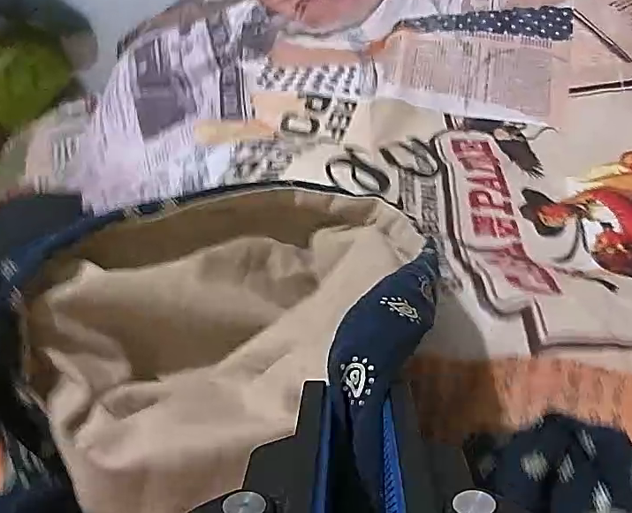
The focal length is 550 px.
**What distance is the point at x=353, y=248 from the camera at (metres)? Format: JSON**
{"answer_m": 0.211}

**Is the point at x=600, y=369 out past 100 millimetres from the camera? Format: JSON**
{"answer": true}

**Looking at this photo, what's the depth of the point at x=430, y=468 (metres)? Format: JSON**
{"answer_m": 0.091}

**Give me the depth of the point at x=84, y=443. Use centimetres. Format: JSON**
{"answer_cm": 17.1}

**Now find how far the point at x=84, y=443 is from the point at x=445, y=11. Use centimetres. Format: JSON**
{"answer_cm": 55.2}

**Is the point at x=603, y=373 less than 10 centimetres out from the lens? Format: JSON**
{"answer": false}

